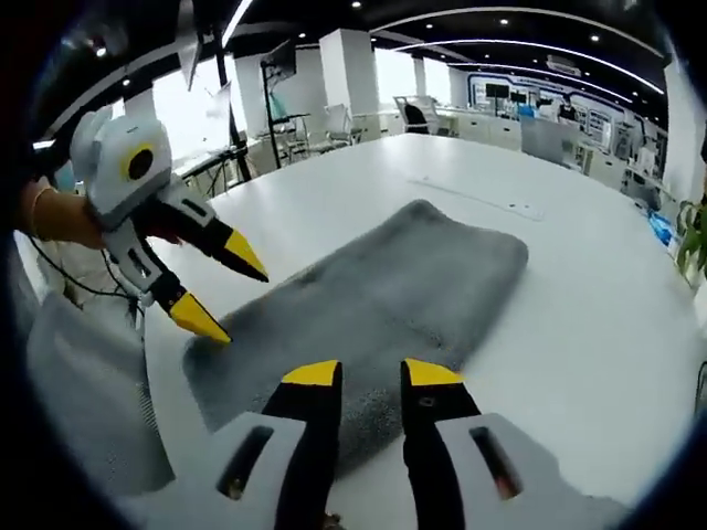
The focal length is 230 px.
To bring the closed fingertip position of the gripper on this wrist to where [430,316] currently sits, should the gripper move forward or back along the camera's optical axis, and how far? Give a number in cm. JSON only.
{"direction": "forward", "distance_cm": 6.3}

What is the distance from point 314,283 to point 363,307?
0.204 feet

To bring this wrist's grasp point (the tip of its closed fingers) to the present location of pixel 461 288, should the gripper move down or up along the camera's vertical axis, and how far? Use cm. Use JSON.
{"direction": "up", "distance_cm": 2.6}

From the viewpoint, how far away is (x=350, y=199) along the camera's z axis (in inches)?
16.90

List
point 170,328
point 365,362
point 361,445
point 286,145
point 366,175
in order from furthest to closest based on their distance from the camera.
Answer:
1. point 286,145
2. point 366,175
3. point 170,328
4. point 365,362
5. point 361,445

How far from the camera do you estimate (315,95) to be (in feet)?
13.271

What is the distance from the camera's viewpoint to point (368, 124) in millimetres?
3720

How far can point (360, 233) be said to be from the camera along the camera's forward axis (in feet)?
1.075

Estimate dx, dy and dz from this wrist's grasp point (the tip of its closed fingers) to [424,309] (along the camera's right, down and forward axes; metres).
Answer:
(0.041, -0.010, 0.070)

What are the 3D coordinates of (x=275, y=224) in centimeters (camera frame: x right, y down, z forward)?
(-15.5, -5.8, 38.4)

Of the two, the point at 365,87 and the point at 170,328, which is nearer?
the point at 170,328

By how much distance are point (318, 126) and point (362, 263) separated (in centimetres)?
512.8

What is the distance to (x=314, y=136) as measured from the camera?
3.084 meters

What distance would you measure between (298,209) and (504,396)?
1.381 feet

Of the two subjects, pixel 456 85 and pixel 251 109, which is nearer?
pixel 251 109

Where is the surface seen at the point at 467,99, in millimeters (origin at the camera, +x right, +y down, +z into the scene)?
(3026, -4671, 5261)

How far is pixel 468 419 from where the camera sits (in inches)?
2.09

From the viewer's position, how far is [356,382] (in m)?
0.150

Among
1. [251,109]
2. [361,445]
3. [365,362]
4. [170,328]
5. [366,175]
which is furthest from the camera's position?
[251,109]

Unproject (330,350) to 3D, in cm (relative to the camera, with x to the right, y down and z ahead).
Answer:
(-2.7, 7.4, 17.6)

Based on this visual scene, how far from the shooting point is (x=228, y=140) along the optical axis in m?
0.606

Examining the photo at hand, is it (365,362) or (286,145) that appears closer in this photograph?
(365,362)

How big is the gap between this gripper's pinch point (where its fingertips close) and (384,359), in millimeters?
42

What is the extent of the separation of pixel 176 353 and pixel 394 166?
1.975 ft

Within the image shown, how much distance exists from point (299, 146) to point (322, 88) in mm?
2569

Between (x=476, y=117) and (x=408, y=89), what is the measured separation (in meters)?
3.759

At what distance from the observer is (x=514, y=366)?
0.150m
